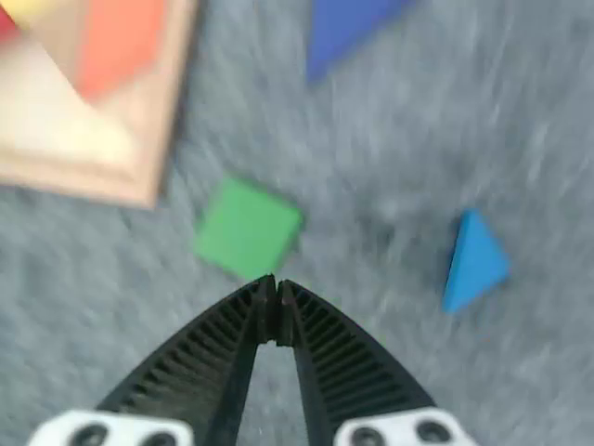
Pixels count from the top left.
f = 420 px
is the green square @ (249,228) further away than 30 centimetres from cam No.
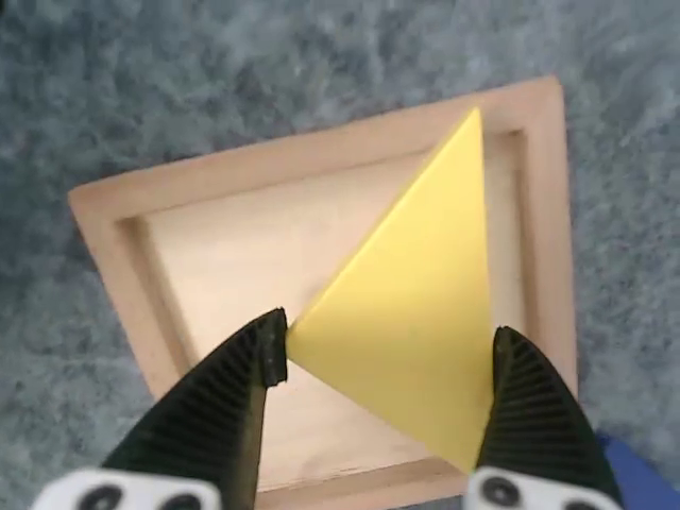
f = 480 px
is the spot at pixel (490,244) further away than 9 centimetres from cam Yes.
